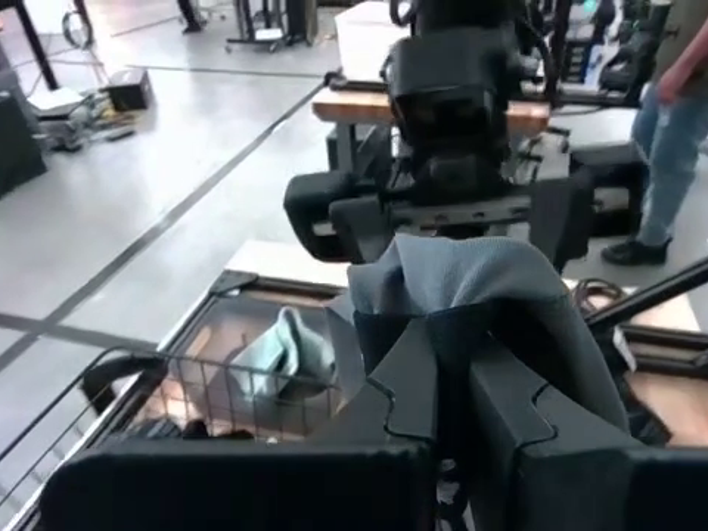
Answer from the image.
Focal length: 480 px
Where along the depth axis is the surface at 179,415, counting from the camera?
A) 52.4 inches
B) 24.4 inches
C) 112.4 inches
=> B
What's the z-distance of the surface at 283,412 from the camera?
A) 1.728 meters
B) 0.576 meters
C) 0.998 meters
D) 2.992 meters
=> B
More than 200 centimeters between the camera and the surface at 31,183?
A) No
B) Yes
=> B
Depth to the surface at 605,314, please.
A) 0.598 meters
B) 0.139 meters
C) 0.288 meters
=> A
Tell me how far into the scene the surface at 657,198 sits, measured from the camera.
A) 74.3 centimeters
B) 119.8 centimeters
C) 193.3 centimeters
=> C
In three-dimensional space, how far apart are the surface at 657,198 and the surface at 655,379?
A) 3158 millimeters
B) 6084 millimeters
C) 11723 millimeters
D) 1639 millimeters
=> D
